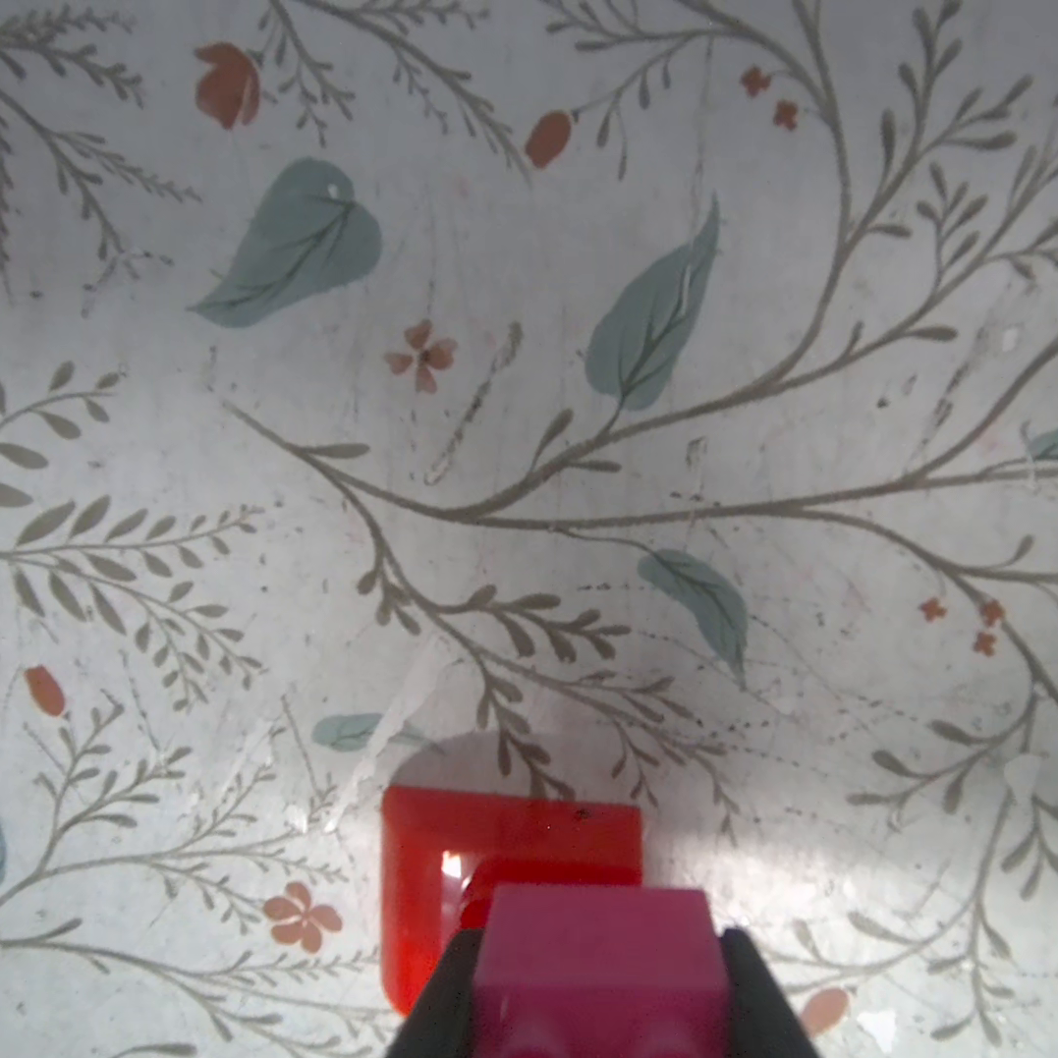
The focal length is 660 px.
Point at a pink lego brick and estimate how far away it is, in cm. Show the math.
Location: (598, 984)
Opposite edges: (473, 1030), (726, 1030)
Span in pixels = 726 - 473 = 253 px
Real span ≈ 2.9 cm
Distance = focal length · real span / span in pixels = 660 · 2.9 / 253 = 7.6 cm
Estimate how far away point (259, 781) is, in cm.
12.3
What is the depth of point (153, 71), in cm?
10.5
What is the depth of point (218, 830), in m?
0.125
